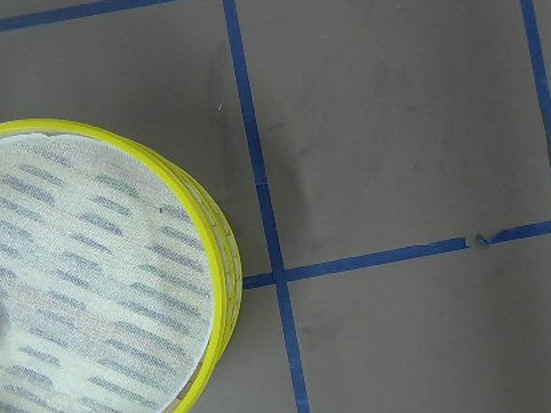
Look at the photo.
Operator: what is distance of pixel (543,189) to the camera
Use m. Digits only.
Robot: 0.494
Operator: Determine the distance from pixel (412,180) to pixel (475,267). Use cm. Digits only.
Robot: 8.7
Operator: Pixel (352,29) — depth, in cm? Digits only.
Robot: 50.1
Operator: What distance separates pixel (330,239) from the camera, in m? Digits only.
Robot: 0.495
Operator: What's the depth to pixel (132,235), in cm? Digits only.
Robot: 41.0
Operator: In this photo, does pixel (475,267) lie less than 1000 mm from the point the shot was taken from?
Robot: yes
